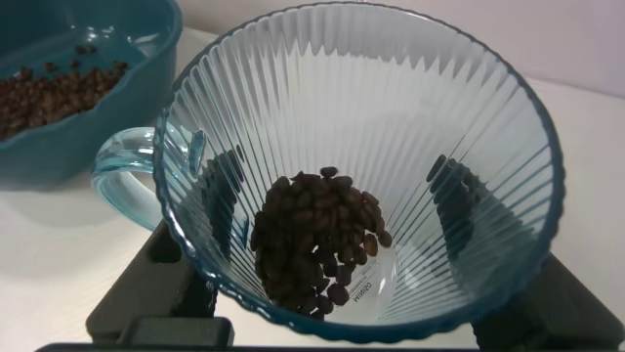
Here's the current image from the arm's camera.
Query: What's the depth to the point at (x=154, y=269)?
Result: 7.6 cm
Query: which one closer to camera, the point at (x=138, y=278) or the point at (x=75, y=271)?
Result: the point at (x=138, y=278)
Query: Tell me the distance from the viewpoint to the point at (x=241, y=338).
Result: 20.4 cm
